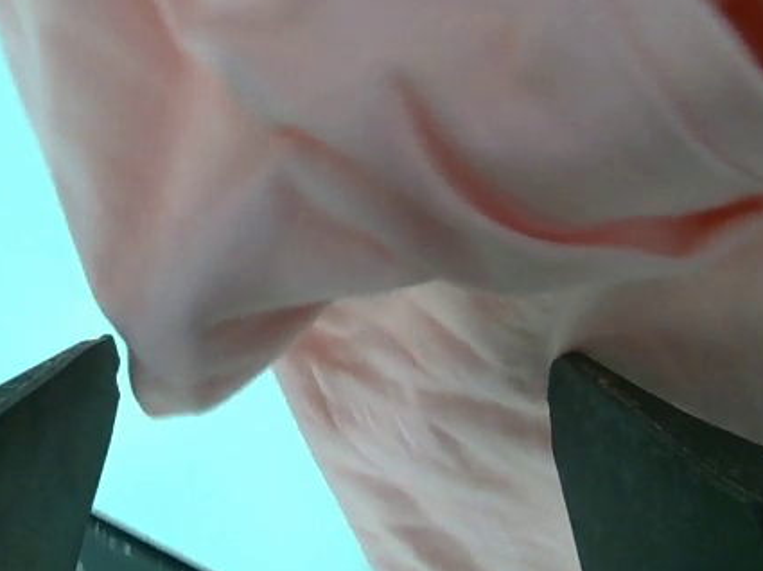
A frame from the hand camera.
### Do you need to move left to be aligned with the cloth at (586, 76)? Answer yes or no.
no

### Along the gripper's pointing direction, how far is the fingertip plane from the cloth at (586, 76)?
Around 1.1 centimeters to go.

